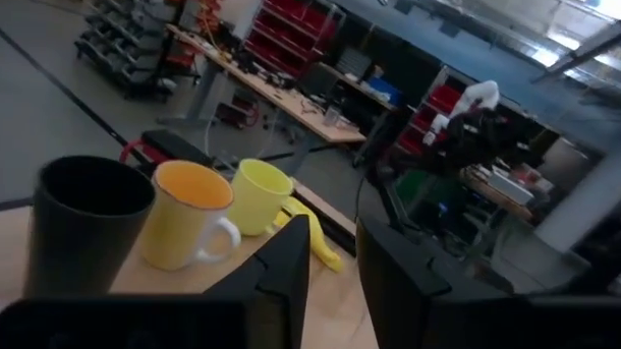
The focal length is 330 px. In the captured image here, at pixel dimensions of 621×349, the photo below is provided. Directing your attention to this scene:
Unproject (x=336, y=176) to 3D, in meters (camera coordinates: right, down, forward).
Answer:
(0.322, 0.026, 4.122)

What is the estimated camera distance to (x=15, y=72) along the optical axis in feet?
8.350

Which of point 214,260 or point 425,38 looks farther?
point 425,38

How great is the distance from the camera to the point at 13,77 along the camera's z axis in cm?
248.3

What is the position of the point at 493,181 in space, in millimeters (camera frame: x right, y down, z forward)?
(1372, 54, 2469)

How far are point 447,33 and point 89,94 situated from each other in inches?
173.69

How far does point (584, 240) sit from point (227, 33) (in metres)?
5.362

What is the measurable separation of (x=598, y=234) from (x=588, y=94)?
1916 mm

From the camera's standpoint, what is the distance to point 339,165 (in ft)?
15.021

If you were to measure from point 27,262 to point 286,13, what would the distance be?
529.4 cm

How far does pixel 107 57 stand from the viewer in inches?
125.15

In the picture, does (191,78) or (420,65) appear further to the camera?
(420,65)

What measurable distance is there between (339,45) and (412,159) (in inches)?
172.05

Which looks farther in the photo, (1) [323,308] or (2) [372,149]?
(2) [372,149]

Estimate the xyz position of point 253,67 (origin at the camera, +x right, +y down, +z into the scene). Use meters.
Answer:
(-0.497, -0.938, 2.890)

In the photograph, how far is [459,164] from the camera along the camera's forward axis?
761mm

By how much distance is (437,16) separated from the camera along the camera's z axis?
15.018ft

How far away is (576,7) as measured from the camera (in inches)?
135.30

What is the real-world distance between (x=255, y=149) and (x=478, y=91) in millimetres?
2272

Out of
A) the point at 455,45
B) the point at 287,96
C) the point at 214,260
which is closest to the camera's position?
the point at 214,260

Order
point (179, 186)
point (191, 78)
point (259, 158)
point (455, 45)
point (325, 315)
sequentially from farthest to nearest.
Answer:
point (455, 45), point (191, 78), point (259, 158), point (325, 315), point (179, 186)

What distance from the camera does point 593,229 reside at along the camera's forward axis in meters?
4.477

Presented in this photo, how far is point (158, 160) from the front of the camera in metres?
2.100
